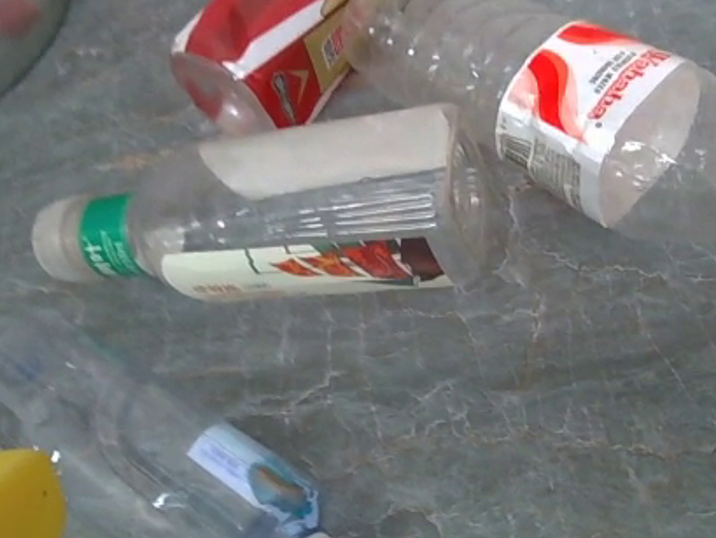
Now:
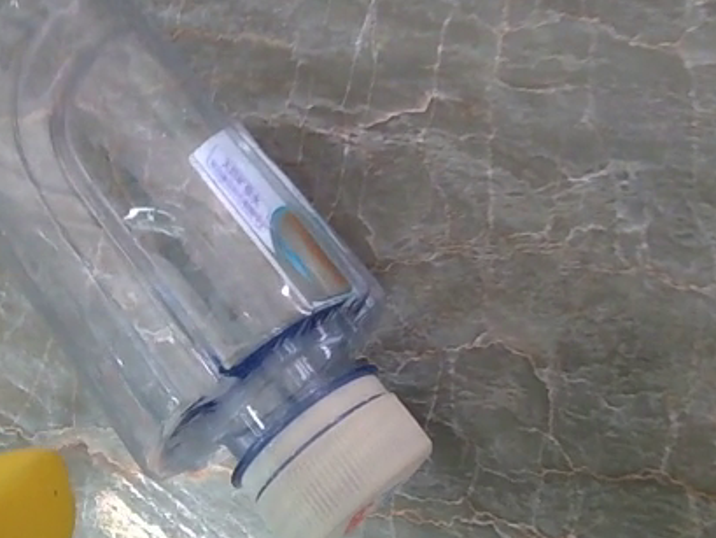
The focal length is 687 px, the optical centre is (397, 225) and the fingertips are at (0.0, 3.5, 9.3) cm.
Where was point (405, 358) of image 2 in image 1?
[349, 537]
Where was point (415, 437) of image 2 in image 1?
out of view
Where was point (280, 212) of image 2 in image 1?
[254, 467]
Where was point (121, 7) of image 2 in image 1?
[131, 371]
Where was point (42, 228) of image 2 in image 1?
[118, 512]
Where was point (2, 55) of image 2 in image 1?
[75, 416]
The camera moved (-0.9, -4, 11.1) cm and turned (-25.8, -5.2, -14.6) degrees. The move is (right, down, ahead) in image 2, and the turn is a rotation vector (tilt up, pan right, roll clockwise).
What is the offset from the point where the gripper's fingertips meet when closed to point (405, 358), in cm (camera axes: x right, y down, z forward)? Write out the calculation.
Match in image 1: (349, 537)
Lens distortion: small
With the camera's turn undone = (349, 537) rotated by (25.8, 5.2, 14.6) degrees = (381, 199)
Parallax in y = 199 - 358 = -159 px
Pixels from centre = 199 - 225 = -26 px
Depth = (focal length * move down - pixels from centre * move ahead) / parallax = (687 * (-4) - (-26) * 11.1) / (-159) = (-2748 - (-288.6)) / (-159) = -2459.4 / (-159) = 15.5 cm
Right of the camera = (x - centre x) * depth / focal length = (405 - 397) * 15.5 / 687 = 0.2 cm
Down from the camera = (y - centre y) * depth / focal length = (358 - 225) * 15.5 / 687 = 3.0 cm
From the fingertips = (right, down, depth) - fingertips = (0.2, 3.0, 15.5) - (0.0, 3.5, 9.3) = (0.2, -0.5, 6.2) cm
Between the fingers? no
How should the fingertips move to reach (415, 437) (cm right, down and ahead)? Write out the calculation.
Match in image 1: out of view, so can't triangulate
Depth ≈ 12.0 cm
Right of the camera = (x - centre x) * depth / focal length = (415 - 397) * 12.0 / 687 = 0.3 cm
Down from the camera = (y - centre y) * depth / focal length = (437 - 225) * 12.0 / 687 = 3.7 cm
From the fingertips = (right, down, depth) - fingertips = (0.3, 3.7, 12.0) - (0.0, 3.5, 9.3) = (0.3, 0.2, 2.7) cm
Between the fingers? no
